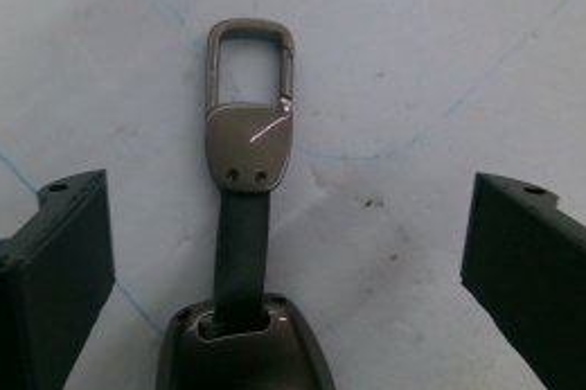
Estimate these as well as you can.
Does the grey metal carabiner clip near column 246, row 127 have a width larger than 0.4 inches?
Yes.
